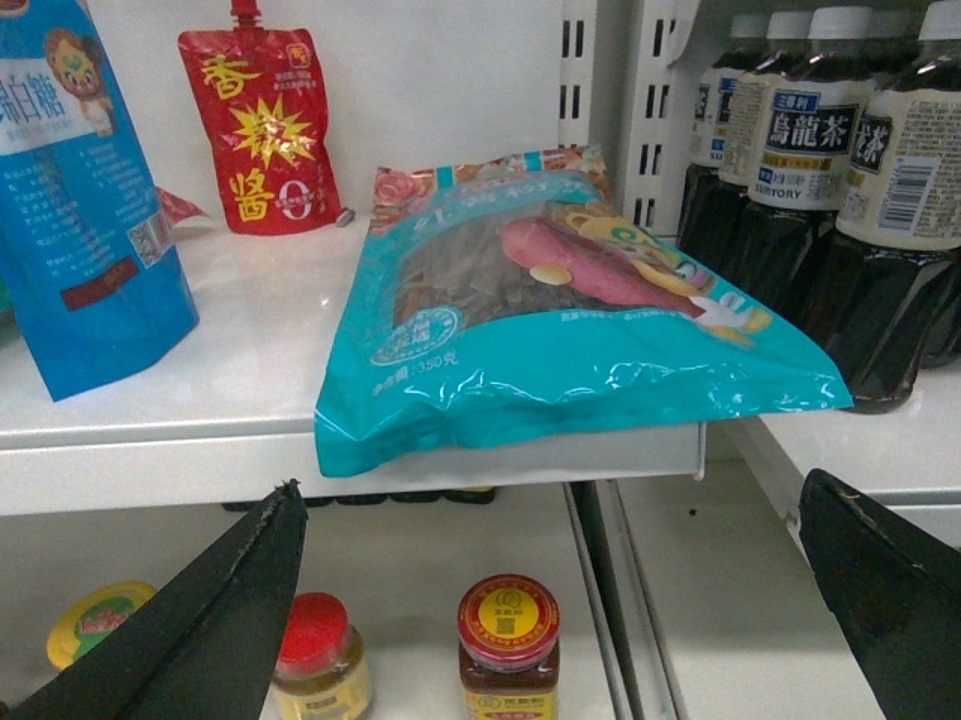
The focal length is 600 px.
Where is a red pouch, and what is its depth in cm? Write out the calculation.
Location: (257, 126)
Edge pixels: (206, 133), (326, 100)
Apparent size = √((326 - 206)² + (133 - 100)²) = 124 px
Actual size ≈ 9.6 cm
Distance from the camera = focal length × actual size / apparent size = 600 × 9.6 / 124 = 46.5 cm
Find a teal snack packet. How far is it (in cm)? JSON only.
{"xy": [556, 332], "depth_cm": 24.4}
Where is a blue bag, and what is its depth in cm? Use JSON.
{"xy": [75, 197], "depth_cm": 26.5}
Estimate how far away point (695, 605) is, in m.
0.524
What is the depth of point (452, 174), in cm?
52.6
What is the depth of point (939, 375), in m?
0.387
